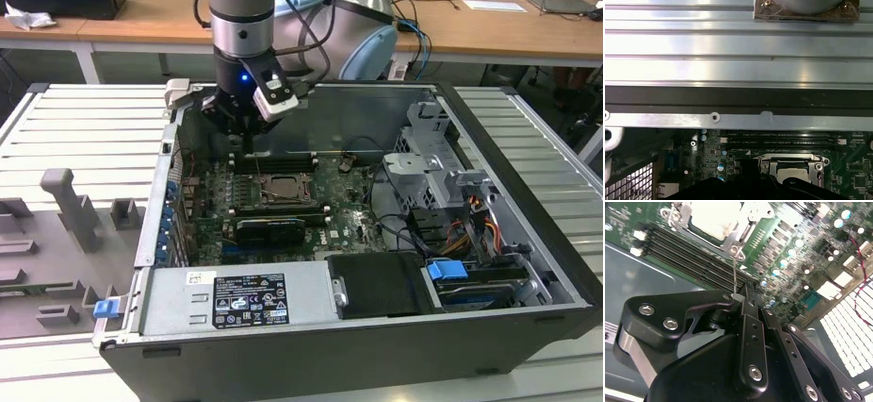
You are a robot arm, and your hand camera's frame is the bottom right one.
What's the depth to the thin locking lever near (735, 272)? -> Maybe 20.6 centimetres.
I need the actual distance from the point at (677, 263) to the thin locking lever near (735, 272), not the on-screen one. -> Roughly 7.1 centimetres.
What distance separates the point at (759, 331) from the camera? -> 9.0 centimetres or so.
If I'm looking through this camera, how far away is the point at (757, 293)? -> About 14.9 centimetres.
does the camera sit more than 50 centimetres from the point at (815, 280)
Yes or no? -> no
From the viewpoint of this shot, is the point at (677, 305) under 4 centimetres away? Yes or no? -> no
